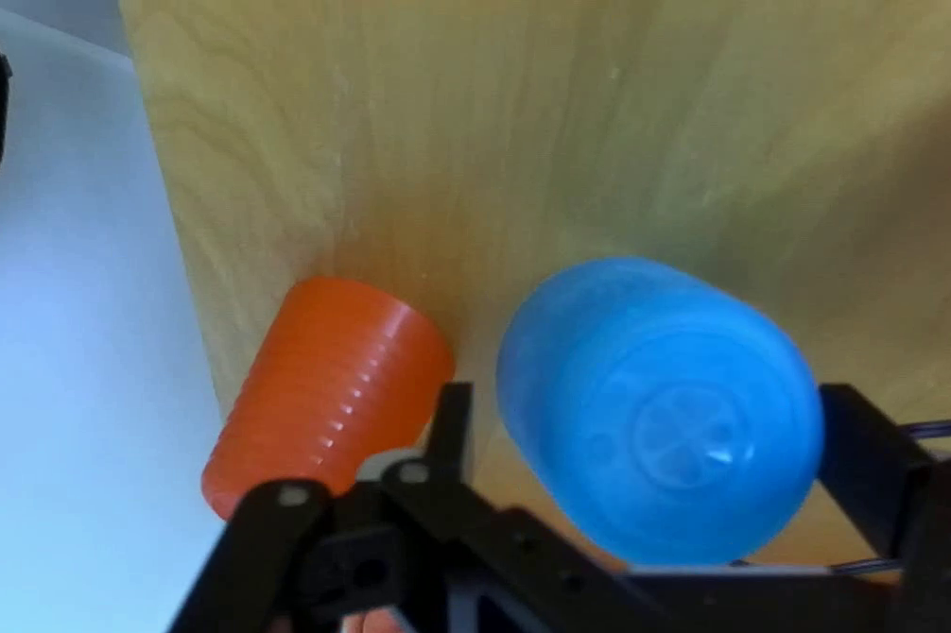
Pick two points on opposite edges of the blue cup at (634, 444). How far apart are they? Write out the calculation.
Real size ≈ 6.0 cm
Endpoints: (578, 528), (732, 298)
Size in pixels = sqrt((732 - 578)^2 + (528 - 298)^2) = 277 px
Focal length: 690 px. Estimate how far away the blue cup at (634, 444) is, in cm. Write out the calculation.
Distance from the camera = focal length * real size / size in pixels = 690 * 6.0 / 277 = 14.9 cm
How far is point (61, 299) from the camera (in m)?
0.776
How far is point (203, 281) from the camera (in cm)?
29.4
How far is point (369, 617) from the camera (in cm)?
43.0
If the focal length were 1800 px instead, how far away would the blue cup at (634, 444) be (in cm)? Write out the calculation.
Distance from the camera = focal length * real size / size in pixels = 1800 * 6.0 / 277 = 39.0 cm
